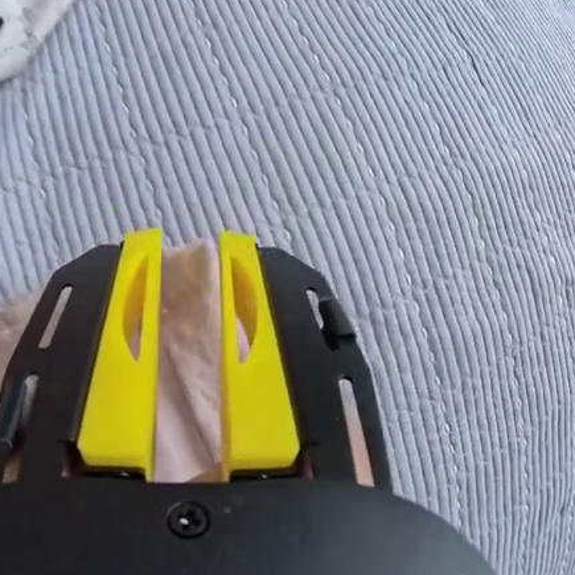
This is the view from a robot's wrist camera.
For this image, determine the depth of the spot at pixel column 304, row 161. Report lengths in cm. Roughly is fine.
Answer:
20cm
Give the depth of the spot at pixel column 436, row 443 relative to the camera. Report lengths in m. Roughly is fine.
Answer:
0.22m
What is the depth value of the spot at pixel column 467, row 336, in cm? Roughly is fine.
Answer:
22cm
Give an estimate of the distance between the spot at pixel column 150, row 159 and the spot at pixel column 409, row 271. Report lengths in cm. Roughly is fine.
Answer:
16cm
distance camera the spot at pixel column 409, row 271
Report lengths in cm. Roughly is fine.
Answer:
21cm
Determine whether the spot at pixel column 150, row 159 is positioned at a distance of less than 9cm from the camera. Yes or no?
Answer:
No
